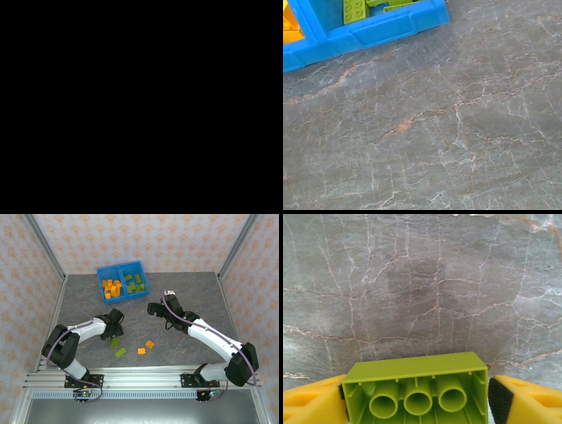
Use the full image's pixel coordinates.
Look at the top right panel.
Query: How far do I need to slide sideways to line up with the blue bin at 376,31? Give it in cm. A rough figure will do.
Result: Roughly 5cm left.
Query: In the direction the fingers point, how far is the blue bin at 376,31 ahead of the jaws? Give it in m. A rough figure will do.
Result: 0.27m forward.
